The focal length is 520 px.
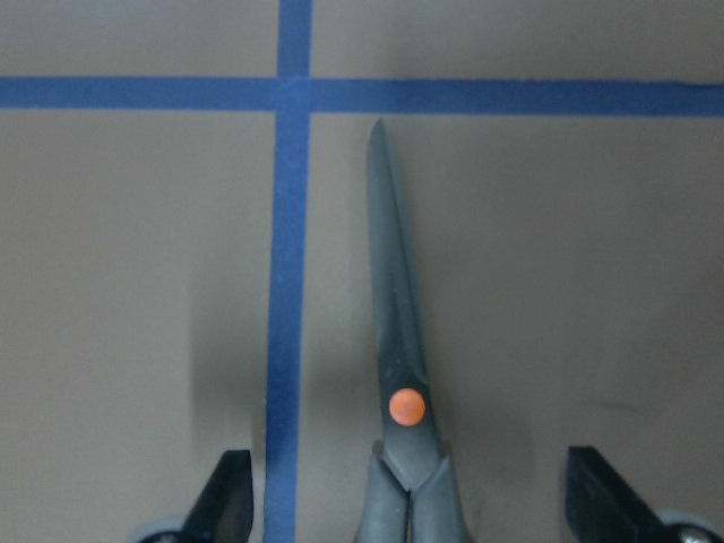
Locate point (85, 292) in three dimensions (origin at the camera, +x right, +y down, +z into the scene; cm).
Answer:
(-8.8, 0.7, 16.3)

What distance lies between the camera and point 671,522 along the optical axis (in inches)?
5.86

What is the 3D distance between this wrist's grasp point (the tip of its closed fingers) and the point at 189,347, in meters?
0.07

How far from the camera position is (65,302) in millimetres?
164

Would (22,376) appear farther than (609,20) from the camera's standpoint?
Yes

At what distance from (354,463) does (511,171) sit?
0.321 ft

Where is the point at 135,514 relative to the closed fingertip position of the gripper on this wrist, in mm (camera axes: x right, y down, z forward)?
(-85, 19, 5)

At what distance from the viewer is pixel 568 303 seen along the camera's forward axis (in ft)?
0.49

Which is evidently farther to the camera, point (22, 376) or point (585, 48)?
point (22, 376)

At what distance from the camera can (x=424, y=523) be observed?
0.484 feet

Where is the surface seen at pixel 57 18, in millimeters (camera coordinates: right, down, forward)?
(-95, -77, 159)

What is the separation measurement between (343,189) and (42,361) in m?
0.11

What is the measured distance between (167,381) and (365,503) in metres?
0.07

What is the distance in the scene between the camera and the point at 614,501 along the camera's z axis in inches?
4.62

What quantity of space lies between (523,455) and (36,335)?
0.507ft

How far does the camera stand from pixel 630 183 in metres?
0.15

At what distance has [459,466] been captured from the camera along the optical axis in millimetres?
155

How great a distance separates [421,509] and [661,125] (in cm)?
12.6

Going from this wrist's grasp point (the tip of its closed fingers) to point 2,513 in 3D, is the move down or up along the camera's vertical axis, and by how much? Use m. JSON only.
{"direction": "down", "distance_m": 0.021}

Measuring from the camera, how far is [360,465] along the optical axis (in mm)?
158

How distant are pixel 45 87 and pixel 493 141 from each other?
0.450ft

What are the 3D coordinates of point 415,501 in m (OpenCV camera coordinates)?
(0.014, 0.065, 0.148)

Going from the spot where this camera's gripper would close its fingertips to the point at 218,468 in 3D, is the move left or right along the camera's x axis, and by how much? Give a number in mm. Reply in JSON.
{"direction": "left", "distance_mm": 49}

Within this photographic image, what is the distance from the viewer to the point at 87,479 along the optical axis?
166 mm
